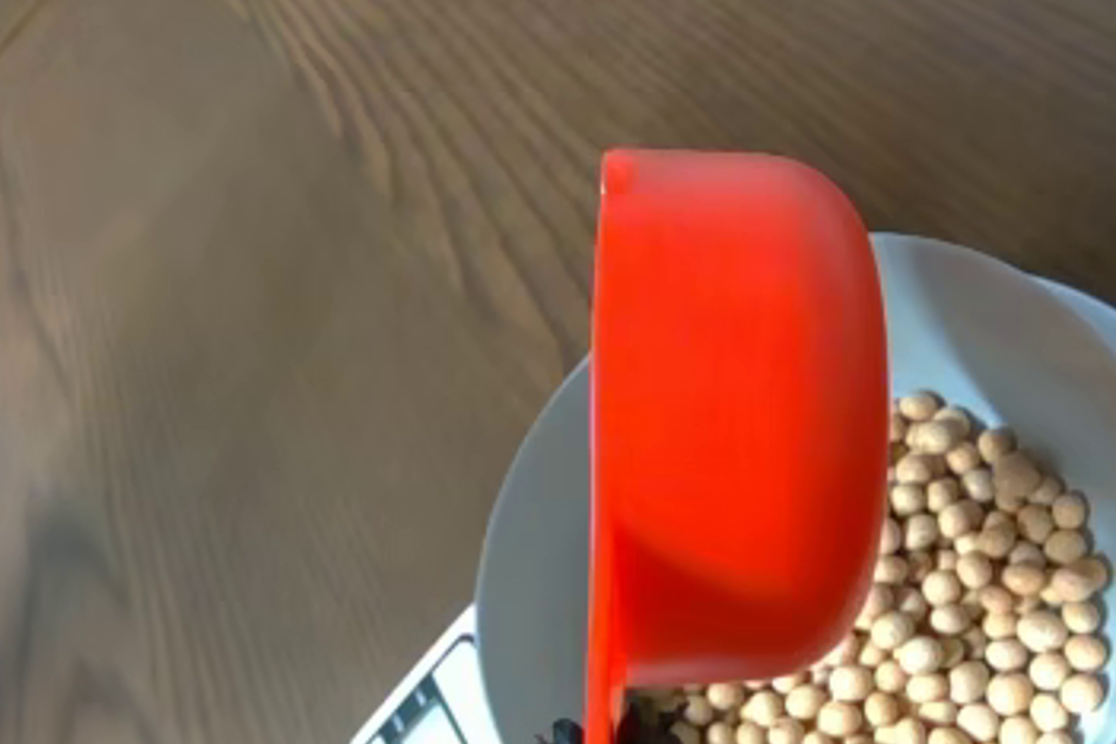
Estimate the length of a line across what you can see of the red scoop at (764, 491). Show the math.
Actual size: about 2.6 cm
Endpoints: (592, 487), (881, 494)
Size in the image = sqrt((881 - 592)^2 + (494 - 487)^2) = 289 px
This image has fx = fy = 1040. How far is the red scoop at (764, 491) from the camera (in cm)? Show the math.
Distance from the camera = focal length * actual size / size in the image = 1040 * 2.6 / 289 = 9.4 cm
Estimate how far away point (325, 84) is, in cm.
48.2
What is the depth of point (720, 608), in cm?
9.2
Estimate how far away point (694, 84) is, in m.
0.349
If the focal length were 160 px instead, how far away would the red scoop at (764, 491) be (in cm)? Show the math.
Distance from the camera = focal length * actual size / size in the image = 160 * 2.6 / 289 = 1.4 cm
